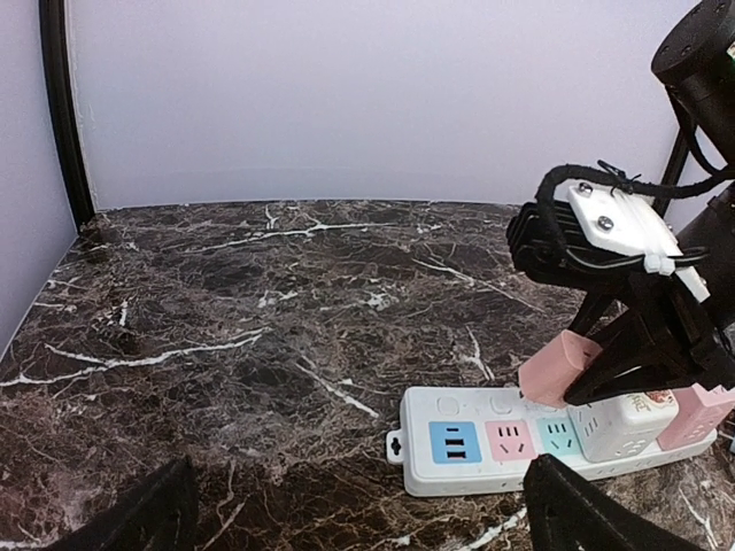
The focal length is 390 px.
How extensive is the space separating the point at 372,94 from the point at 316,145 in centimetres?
11.3

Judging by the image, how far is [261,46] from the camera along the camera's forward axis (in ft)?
1.536

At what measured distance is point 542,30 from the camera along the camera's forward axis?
499 mm

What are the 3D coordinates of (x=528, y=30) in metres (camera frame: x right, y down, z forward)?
(0.270, -0.390, 0.499)

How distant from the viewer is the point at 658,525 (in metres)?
0.204

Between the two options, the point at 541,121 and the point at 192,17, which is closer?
the point at 192,17

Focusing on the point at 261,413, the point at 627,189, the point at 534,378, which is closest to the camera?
the point at 627,189

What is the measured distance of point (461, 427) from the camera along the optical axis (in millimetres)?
254

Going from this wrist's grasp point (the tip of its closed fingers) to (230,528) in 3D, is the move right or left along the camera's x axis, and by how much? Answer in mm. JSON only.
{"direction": "left", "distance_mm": 84}

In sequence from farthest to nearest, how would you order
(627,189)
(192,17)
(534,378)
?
1. (192,17)
2. (534,378)
3. (627,189)

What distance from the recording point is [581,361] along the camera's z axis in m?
0.197

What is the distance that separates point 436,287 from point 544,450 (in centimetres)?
23.0

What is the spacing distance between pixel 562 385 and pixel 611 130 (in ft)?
2.159

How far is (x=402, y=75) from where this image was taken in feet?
1.718

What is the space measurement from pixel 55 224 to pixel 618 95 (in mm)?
991

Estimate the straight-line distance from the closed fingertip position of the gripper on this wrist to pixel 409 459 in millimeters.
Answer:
159

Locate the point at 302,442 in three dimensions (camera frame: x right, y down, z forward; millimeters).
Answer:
(-40, 120, 269)

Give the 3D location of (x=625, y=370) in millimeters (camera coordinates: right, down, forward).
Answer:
(134, 47, 163)

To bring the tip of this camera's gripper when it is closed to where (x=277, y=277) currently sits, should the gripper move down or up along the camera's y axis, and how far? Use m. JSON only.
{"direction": "up", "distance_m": 0.054}

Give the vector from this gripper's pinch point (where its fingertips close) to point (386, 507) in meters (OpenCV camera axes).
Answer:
(0.016, 0.100, 0.139)

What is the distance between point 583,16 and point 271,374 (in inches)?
27.94

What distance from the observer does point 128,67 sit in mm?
443

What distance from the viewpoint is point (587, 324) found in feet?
0.705

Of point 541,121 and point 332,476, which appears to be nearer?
point 332,476

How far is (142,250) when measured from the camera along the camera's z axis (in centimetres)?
44.8

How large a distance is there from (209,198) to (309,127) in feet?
0.628

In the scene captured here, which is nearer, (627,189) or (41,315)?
(627,189)
